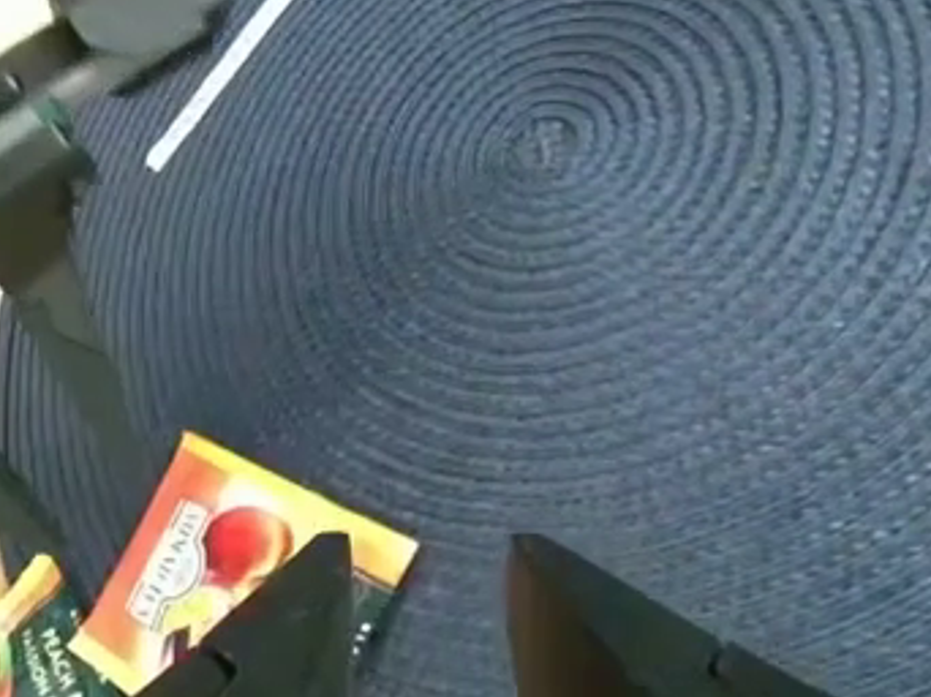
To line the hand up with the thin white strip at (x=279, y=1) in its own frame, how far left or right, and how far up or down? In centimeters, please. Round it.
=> 4cm to the left, then 8cm up
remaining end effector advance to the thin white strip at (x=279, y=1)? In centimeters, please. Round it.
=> 22cm
